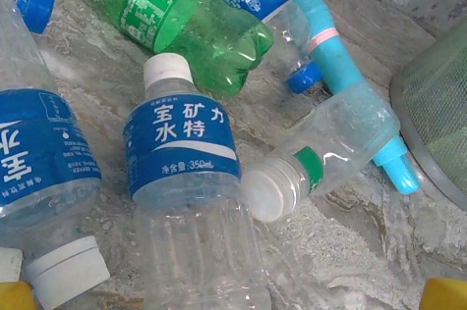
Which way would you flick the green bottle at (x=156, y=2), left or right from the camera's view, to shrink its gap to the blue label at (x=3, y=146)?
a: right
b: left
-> b: left
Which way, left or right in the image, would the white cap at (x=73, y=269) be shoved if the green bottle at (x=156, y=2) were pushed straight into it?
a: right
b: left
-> b: left
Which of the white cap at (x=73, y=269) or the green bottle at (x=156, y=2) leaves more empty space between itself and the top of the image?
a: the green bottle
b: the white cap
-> b: the white cap
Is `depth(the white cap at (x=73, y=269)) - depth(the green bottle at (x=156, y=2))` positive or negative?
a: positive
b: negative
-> b: negative
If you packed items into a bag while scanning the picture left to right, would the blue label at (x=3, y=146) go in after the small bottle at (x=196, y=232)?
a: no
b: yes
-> a: no
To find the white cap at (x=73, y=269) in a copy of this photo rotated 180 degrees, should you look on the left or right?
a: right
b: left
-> a: right
